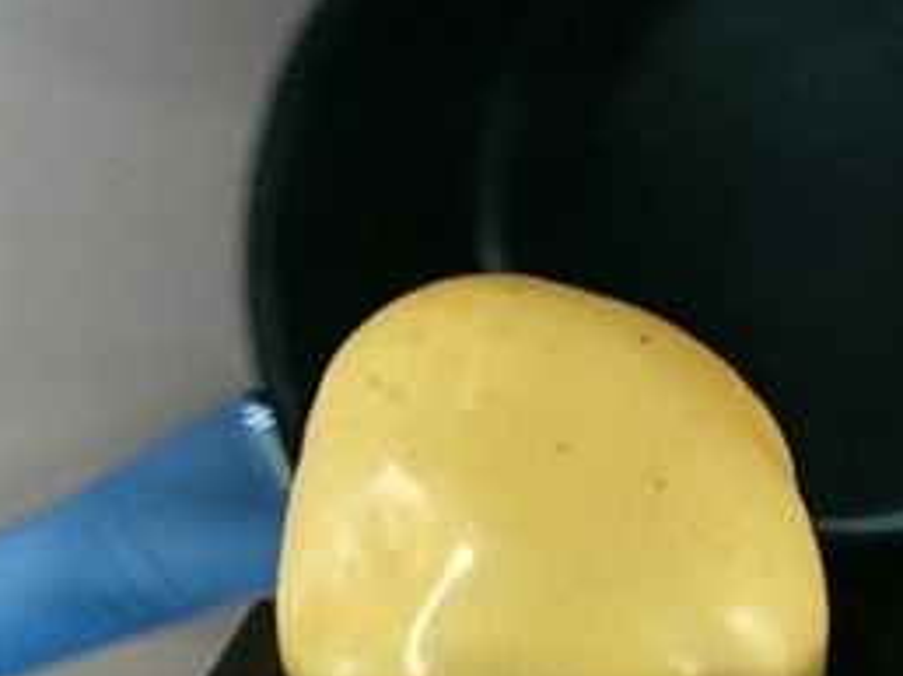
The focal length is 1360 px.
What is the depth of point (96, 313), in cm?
37.0
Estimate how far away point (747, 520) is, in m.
0.135
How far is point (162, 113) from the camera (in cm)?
35.0
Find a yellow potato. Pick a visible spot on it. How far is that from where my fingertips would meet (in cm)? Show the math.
Where the fingertips would meet: at (560, 656), depth ≈ 16.4 cm
Yellow potato: at (551, 597), depth ≈ 12.7 cm
Forward = object depth - fingertip depth = 12.7 - 16.4 = -3.7 cm
Right of the fingertips ≈ 0.2 cm
Down from the fingertips ≈ -1.9 cm
Straight-line distance = √(forward² + right² + down²) = √((-3.7)² + 0.2² + (-1.9)²) = 4.2 cm
